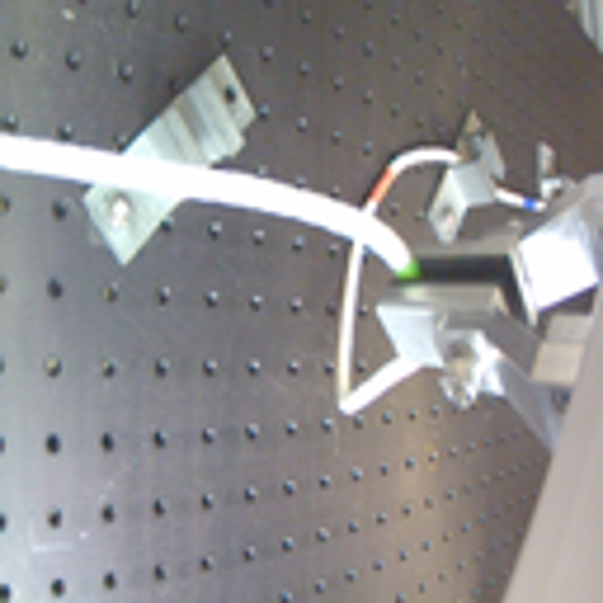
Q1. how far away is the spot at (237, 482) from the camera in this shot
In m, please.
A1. I'd estimate 0.241 m.

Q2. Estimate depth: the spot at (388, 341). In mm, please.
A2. Around 305 mm.

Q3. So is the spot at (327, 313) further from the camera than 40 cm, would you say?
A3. no

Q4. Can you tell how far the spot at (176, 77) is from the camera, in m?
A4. Roughly 0.220 m from the viewpoint.

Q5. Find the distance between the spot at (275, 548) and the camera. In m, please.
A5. Estimated at 0.254 m.

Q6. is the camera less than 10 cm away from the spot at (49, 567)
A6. no

